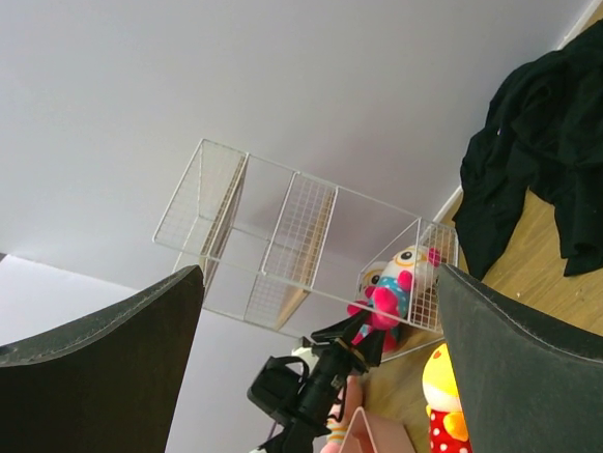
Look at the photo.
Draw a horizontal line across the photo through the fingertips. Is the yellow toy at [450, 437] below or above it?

below

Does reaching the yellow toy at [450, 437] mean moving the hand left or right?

right

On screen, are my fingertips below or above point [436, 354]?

above

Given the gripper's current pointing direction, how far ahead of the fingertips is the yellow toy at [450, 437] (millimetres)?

31 mm

